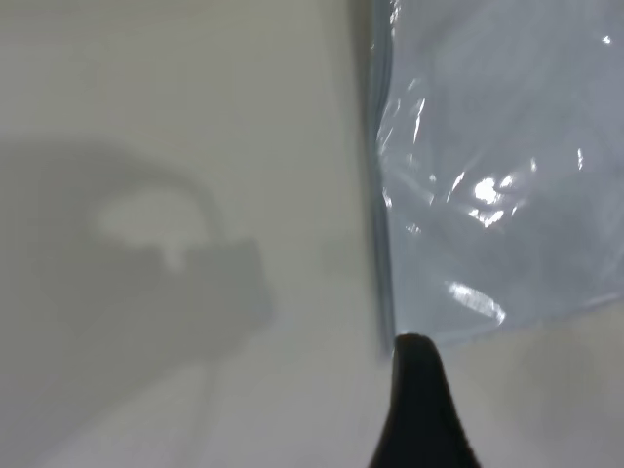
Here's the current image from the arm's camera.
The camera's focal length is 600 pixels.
Range to the surface at x=133, y=237? Roughly is fine. about 30 centimetres
Range to the surface at x=204, y=245? Roughly is fine. about 31 centimetres
Tell me the distance from the camera to the bag at x=487, y=195. Roughly is fine. about 37 centimetres
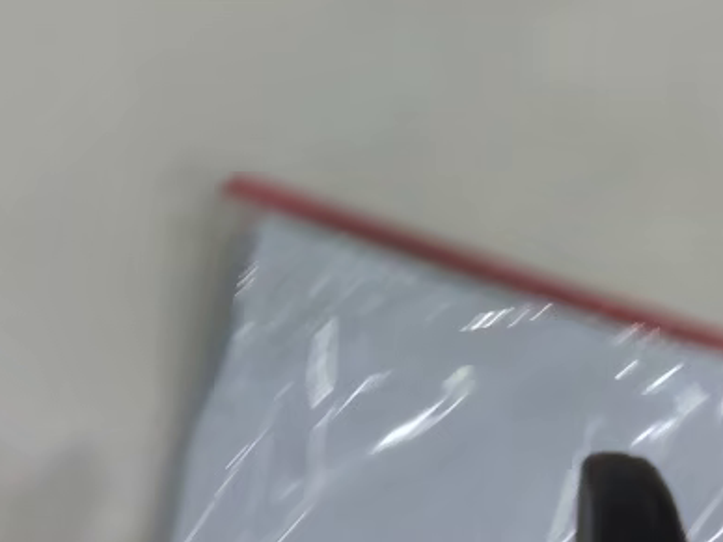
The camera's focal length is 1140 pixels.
Range to the surface at x=163, y=466? Roughly is fine. about 46 centimetres
Range to the zipper at x=526, y=282? Roughly is fine. about 55 centimetres
Tell me the distance from the camera to the bag at x=412, y=524. Roughly is fine. about 50 centimetres
